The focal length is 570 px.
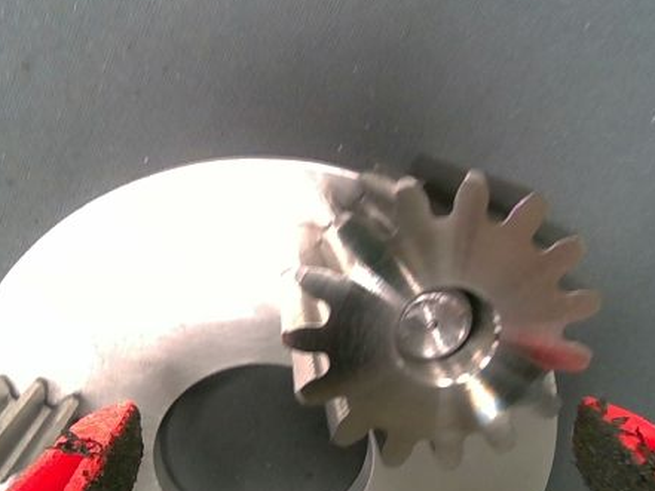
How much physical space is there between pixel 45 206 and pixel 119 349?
0.111 feet

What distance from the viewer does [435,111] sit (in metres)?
0.122

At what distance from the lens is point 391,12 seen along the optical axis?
4.58 inches

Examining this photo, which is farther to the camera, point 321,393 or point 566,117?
point 566,117

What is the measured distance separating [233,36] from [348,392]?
73 millimetres

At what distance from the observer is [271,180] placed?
0.105 meters

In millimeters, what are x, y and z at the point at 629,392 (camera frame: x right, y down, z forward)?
(76, 37, 143)

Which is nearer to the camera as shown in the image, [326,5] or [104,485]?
[104,485]

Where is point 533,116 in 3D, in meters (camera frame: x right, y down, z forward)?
(0.044, -0.028, 0.124)

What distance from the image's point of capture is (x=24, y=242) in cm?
11.9

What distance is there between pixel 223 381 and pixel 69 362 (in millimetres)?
34

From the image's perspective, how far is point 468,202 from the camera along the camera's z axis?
83mm

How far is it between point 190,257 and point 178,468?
5.7 cm

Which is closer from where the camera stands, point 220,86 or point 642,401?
point 220,86

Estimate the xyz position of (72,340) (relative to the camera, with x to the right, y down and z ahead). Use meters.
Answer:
(-0.051, 0.019, 0.111)

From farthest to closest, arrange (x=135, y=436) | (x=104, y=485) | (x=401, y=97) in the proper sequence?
(x=401, y=97) > (x=135, y=436) > (x=104, y=485)

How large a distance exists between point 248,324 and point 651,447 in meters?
0.071

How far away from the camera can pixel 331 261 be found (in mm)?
93

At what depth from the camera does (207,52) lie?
114mm

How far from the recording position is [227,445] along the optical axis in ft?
0.428

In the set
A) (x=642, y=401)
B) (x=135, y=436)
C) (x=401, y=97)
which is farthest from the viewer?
(x=642, y=401)

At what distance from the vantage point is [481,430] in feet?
0.301

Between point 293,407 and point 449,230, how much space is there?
0.223 ft
